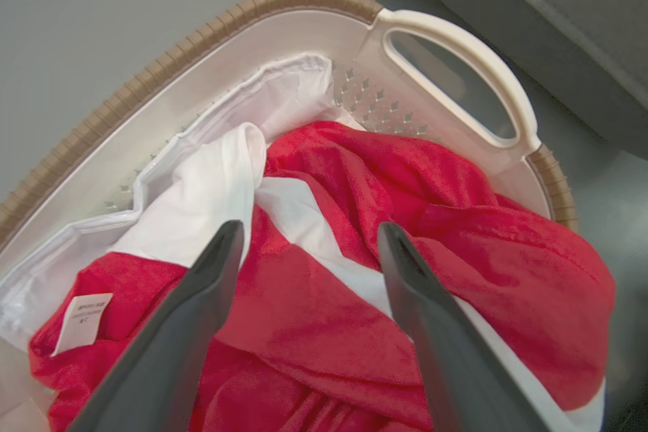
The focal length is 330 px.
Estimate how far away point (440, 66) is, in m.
0.35
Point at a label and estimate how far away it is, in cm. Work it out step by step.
Pixel: (82, 313)
Edge pixels: (64, 318), (97, 331)
Apparent span = sqrt((97 - 64)^2 + (331 - 318)^2) = 35 px
Real span: about 2.0 cm
Depth = focal length * real span / apparent span = 330 * 2.0 / 35 = 18.9 cm
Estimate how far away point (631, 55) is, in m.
0.23
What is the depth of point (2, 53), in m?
0.30
